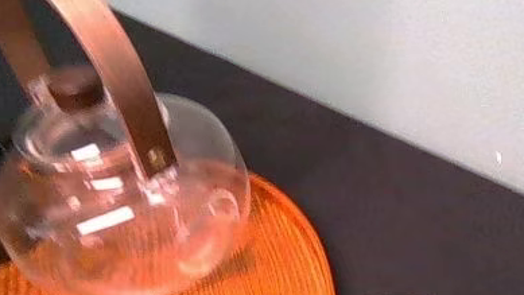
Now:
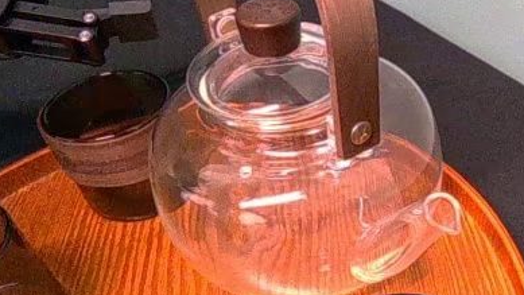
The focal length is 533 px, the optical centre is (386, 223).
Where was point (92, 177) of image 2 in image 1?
out of view
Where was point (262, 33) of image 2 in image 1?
[71, 96]
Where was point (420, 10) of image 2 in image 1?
[238, 54]
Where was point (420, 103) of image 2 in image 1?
[220, 130]
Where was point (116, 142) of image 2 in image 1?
out of view
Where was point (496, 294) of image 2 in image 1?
[306, 269]
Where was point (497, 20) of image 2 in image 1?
[297, 57]
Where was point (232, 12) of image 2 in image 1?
[50, 81]
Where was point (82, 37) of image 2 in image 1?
out of view
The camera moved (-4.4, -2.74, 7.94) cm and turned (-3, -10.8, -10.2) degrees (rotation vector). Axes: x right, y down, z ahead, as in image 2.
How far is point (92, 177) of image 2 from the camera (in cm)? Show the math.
In image 1: out of view, so can't triangulate
Depth ≈ 27.7 cm
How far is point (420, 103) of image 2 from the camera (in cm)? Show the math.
In image 1: (220, 130)
Lens distortion: small
With the camera's turn undone = (220, 130) rotated by (3, 10.8, 10.2) degrees = (344, 86)
Parallax in x = 344 - 420 = -76 px
Pixels from centre = 344 - 386 = -42 px
Depth = (focal length · move right - pixels from centre · move ahead) / parallax = (533 · (-4.4) - (-42) · 7.94) / (-76) = (-2345.2 - (-333.48)) / (-76) = -2011.72 / (-76) = 26.5 cm
